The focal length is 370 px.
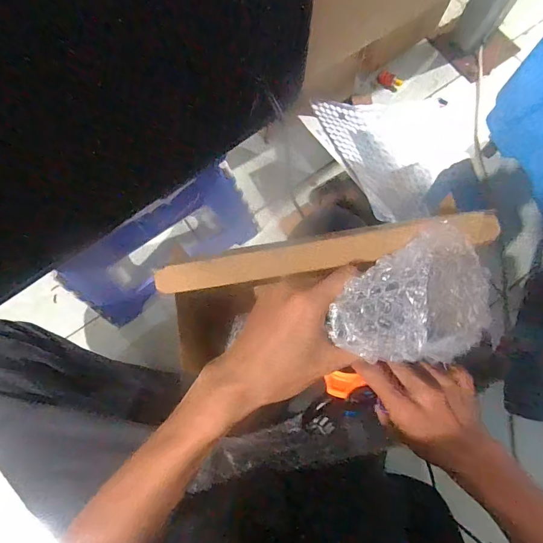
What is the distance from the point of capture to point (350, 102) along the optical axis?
75.9cm

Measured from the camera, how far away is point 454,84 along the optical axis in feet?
2.561

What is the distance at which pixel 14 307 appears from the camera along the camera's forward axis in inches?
24.45

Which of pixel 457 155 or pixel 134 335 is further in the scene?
pixel 457 155

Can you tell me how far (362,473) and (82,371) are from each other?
0.383 m

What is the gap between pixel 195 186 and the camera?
48.5 centimetres

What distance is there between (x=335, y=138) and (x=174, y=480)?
1.860 ft

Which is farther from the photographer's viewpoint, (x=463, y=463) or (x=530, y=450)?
(x=530, y=450)

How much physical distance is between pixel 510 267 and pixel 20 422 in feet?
2.631

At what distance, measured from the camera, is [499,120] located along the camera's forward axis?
60.3 cm

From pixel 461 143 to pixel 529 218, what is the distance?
7.85 inches

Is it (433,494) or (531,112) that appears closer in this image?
(433,494)

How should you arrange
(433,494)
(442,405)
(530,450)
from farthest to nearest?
(530,450), (433,494), (442,405)

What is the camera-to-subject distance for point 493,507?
311 millimetres

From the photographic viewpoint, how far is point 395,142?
2.452 ft

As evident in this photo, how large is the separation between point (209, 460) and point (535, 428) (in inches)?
22.00

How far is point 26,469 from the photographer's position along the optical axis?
0.425 m

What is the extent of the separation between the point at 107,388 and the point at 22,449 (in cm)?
10.9

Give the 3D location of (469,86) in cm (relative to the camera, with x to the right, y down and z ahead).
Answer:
(42.1, -39.3, 77.9)

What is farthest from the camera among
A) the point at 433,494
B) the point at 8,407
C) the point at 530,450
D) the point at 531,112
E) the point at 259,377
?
the point at 530,450

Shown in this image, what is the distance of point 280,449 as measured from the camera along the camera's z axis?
41.1 centimetres

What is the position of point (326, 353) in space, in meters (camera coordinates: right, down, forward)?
(0.038, 0.058, 0.258)

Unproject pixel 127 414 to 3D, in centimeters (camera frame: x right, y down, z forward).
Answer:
(-19.7, 19.5, 49.9)
